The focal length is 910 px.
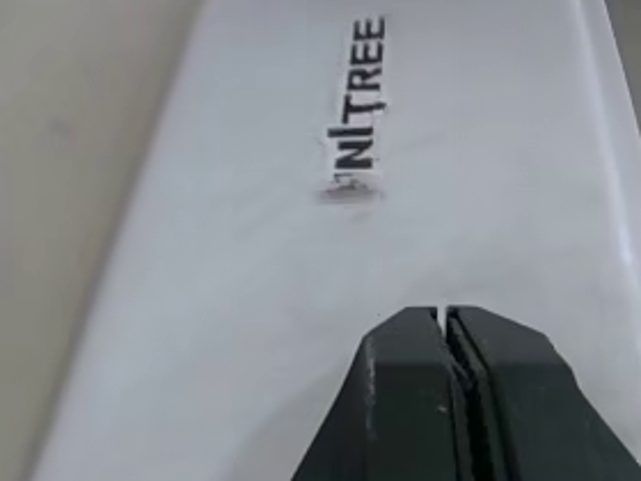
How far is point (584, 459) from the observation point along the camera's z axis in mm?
67

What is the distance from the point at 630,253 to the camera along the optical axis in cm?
11.0

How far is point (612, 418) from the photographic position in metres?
0.095

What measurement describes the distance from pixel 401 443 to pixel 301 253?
0.191 ft

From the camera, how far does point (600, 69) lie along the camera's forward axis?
0.143 m

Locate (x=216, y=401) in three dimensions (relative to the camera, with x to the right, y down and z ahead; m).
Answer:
(-0.012, 0.019, 0.107)

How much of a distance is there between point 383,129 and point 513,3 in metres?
0.039

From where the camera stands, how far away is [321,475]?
0.067 m

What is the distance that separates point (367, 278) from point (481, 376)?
0.043m

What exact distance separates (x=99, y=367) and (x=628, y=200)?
7.4cm

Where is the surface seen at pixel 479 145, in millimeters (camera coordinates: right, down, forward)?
(23, -14, 129)

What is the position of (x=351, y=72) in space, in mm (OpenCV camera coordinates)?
(5, -28, 150)

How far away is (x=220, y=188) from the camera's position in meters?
0.137

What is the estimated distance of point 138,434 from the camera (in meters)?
0.107

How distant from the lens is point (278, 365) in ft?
0.357

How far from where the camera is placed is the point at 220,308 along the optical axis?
11.9 cm

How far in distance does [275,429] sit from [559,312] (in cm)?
3.5
